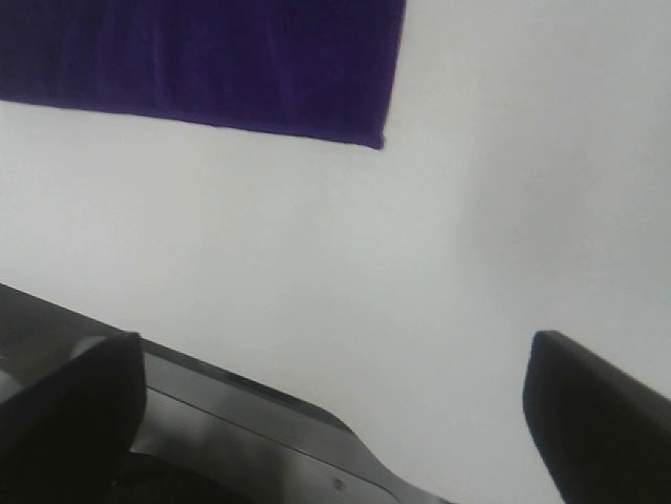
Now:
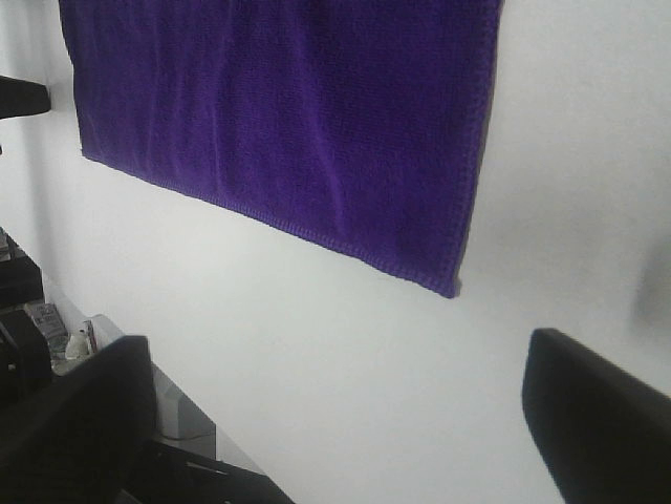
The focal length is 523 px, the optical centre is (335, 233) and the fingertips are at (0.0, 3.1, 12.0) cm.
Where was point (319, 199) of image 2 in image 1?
[268, 96]
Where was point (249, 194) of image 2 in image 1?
[193, 102]
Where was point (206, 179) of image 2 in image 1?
[140, 95]
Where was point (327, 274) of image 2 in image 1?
[275, 154]
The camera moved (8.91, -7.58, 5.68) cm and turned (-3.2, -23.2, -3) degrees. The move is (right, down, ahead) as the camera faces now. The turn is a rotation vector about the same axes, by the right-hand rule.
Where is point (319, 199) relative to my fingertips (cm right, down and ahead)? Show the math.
Match in image 1: (268, 96)
Lens distortion: small
Corrected for the turn = (268, 96) rotated by (3.2, 23.2, 3) degrees = (493, 61)
Parallax in x = 493 - 319 = 174 px
Pixels from centre = 493 - 335 = 158 px
Depth = (focal length × move right - pixels from centre × move ahead) / parallax = (523 × 8.91 - 158 × 5.68) / 174 = (4659.93 - 897.44) / 174 = 3762.49 / 174 = 21.6 cm
Right of the camera = (x - centre x) × depth / focal length = (319 - 335) × 21.6 / 523 = -0.7 cm
Down from the camera = (y - centre y) × depth / focal length = (199 - 233) × 21.6 / 523 = -1.4 cm
Offset = (right, down, depth) - fingertips = (-0.7, -1.4, 21.6) - (0.0, 3.1, 12.0) = (-0.7, -4.5, 9.6) cm
Between the fingers? no
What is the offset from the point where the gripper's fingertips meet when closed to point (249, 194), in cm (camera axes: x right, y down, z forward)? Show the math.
Match in image 1: (193, 102)
Lens distortion: small
Corrected for the turn = (193, 102) rotated by (3.2, 23.2, 3) degrees = (416, 72)
Parallax in x = 416 - 249 = 167 px
Pixels from centre = 416 - 335 = 81 px
Depth = (focal length × move right - pixels from centre × move ahead) / parallax = (523 × 8.91 - 81 × 5.68) / 167 = (4659.93 - 460.08) / 167 = 4199.85 / 167 = 25.1 cm
Right of the camera = (x - centre x) × depth / focal length = (249 - 335) × 25.1 / 523 = -4.1 cm
Down from the camera = (y - centre y) × depth / focal length = (194 - 233) × 25.1 / 523 = -1.9 cm
Offset = (right, down, depth) - fingertips = (-4.1, -1.9, 25.1) - (0.0, 3.1, 12.0) = (-4.1, -5.0, 13.1) cm
Between the fingers? no
